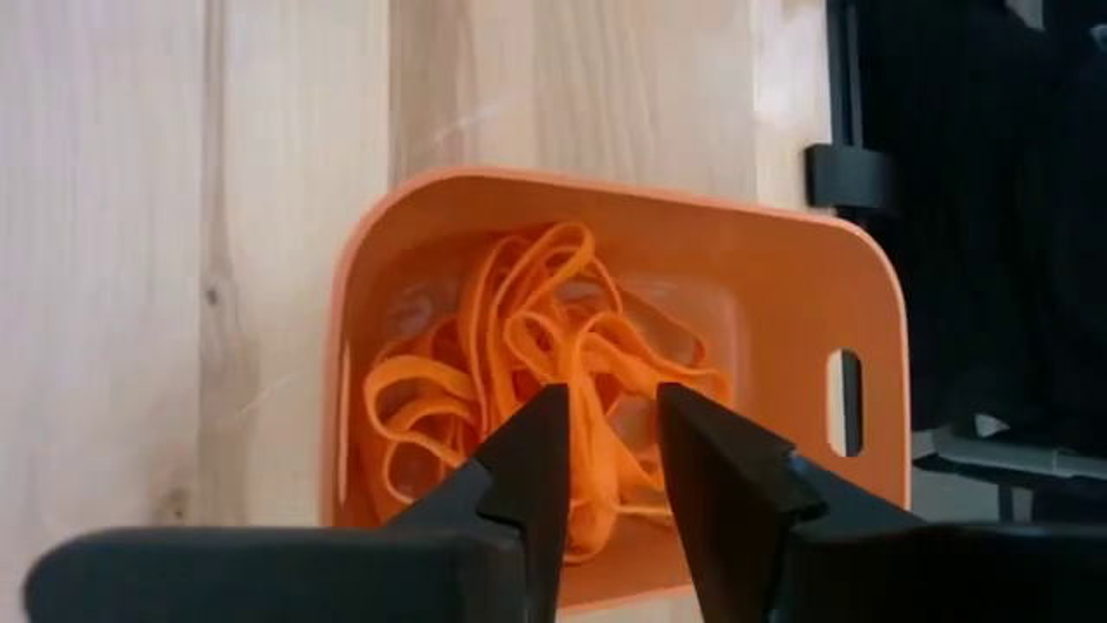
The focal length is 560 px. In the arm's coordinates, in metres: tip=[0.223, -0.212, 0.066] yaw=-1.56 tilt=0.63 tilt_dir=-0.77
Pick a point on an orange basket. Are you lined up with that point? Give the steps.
Orange basket: at (774, 277)
Spot straight below the gripper: (489, 397)
Gap right in the picture ≈ 0.084 m
Gap up in the picture ≈ 0.037 m
Picture right, in the arm's axes = (cos(yaw), sin(yaw)) = (cos(-1.56), sin(-1.56)) = (0.011, -1.000)
Picture up, in the arm's axes = (-sin(yaw), cos(yaw)) = (1.000, 0.011)
Move = gap right × picture right + gap up × picture up = 0.084 × (0.011, -1.000) + 0.037 × (1.000, 0.011) = (0.038, -0.084) m
New position = tip + move = (0.223, -0.212) + (0.038, -0.084) = (0.261, -0.296) m
Distance to move = √(0.038² + (-0.084)²) = 0.092 m
Lined up (within 0.02 m)? 0.092 ≥ 0.02, so no
